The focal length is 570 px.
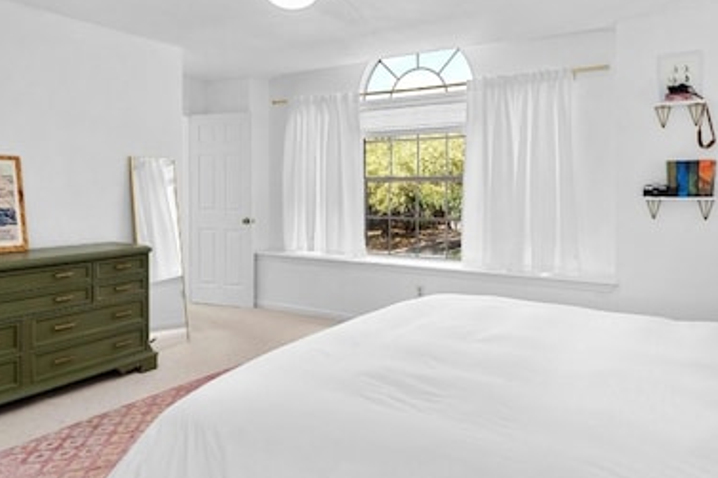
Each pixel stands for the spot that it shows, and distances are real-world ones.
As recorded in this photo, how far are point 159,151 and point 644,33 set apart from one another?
3.81 m

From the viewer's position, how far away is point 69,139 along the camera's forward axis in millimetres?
4036

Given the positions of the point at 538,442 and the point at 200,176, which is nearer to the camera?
the point at 538,442

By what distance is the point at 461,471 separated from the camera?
4.23 ft

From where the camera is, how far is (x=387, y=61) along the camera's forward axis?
5335 millimetres

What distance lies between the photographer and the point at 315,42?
4.62 m

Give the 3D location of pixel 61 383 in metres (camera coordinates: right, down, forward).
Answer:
(-1.81, 0.88, 3.52)

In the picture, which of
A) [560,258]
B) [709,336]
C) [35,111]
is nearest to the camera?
[709,336]

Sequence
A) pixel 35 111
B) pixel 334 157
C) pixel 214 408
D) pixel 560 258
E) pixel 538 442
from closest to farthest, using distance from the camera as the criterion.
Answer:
pixel 538 442
pixel 214 408
pixel 35 111
pixel 560 258
pixel 334 157

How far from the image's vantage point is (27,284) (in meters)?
3.34

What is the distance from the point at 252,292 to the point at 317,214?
111cm

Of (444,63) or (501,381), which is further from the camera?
(444,63)

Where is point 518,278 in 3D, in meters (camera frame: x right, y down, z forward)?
(1.28, 0.32, 4.58)

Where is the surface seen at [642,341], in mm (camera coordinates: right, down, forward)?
(1123, 404, 2272)

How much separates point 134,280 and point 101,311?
0.30m

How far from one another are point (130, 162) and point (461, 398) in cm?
362

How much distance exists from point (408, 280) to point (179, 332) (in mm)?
2040

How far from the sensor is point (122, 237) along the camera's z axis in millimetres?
4472

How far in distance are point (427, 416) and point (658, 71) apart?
350cm

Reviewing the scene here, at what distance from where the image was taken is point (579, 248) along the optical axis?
4.47 metres

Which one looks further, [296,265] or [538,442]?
[296,265]

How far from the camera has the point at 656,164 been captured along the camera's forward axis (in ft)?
13.1

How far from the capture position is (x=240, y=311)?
5904 millimetres
